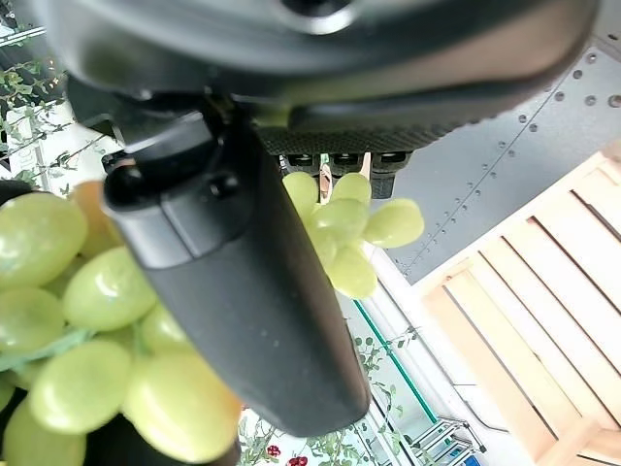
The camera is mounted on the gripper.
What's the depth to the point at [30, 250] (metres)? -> 0.086 m
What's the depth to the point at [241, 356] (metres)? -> 0.072 m
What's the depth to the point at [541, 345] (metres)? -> 0.517 m
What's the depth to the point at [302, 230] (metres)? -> 0.071 m
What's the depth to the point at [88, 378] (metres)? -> 0.086 m
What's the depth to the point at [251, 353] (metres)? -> 0.072 m
